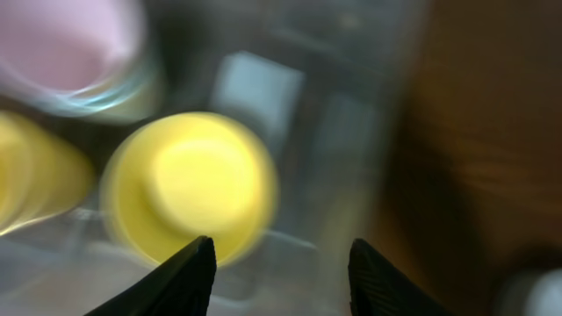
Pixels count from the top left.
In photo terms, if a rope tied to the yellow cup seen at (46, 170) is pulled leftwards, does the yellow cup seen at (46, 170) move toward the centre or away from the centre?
Away from the centre
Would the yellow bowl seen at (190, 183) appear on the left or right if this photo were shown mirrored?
Right
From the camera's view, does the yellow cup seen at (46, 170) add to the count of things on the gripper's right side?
No
